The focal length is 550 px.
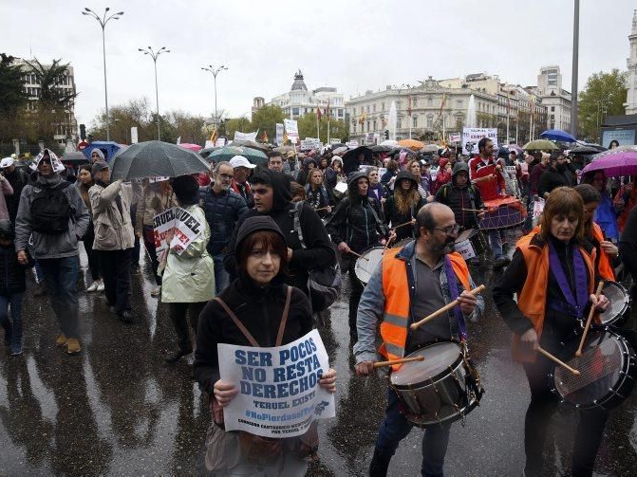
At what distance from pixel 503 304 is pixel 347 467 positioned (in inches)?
58.8

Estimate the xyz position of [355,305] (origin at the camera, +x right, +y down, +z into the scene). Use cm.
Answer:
(41, 75, 607)

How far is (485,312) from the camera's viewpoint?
271 inches

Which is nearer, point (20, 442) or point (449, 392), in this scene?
point (449, 392)

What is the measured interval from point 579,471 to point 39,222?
5112 mm

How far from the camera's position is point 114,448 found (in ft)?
12.8

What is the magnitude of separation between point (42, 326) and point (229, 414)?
17.5 feet

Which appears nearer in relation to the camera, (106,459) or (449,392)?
(449,392)

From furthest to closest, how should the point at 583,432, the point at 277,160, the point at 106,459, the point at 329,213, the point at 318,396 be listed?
the point at 277,160, the point at 329,213, the point at 106,459, the point at 583,432, the point at 318,396

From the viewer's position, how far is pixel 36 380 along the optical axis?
5111 millimetres

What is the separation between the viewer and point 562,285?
3.15 m

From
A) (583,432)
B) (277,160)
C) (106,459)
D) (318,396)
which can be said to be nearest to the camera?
(318,396)

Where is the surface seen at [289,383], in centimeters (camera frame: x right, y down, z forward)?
(-12, 60, 227)

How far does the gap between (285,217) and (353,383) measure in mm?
1783

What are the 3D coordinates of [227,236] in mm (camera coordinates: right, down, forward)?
(-924, -19, 5523)

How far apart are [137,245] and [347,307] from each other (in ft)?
14.2

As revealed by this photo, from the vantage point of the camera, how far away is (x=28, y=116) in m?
48.3

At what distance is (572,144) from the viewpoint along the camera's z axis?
17234mm

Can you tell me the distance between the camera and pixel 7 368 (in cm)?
542

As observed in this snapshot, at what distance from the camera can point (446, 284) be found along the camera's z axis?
9.87ft

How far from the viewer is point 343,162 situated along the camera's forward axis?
11.5 m

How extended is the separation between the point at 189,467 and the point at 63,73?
216ft

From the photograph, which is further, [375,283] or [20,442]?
[20,442]
